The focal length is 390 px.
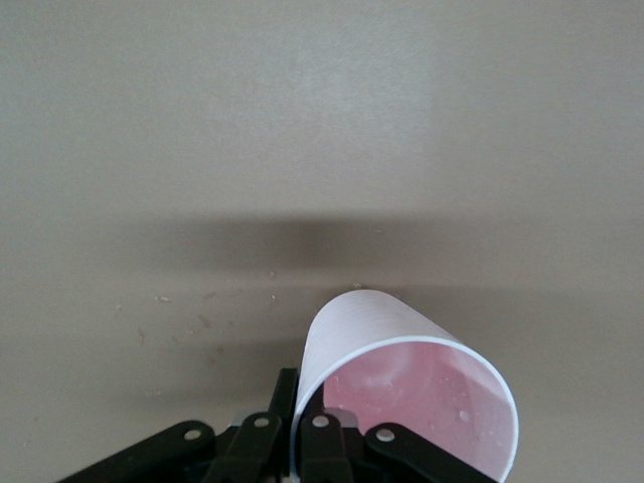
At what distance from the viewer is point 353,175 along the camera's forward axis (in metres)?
0.21

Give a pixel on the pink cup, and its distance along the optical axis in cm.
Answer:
(403, 394), 20.3 cm

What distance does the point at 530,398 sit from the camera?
9.74 inches

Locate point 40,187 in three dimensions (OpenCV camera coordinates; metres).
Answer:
(-0.154, -0.032, 0.209)

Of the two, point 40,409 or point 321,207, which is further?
point 40,409

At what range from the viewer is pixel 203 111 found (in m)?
0.20

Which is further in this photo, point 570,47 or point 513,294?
point 513,294

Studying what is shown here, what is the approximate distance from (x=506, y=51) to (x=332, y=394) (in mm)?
199

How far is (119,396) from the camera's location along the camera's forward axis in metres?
0.24

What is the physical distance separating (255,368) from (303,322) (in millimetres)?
43

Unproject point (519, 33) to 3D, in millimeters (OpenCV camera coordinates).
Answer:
(97, -106, 194)

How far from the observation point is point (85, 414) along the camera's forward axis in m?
0.24

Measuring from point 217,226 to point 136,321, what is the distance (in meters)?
0.08

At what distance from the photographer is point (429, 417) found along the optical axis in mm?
182

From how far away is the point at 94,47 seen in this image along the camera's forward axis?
0.19m

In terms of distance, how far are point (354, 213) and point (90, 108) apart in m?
0.15

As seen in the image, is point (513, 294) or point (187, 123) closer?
point (187, 123)

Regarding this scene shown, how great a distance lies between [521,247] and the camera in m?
0.22
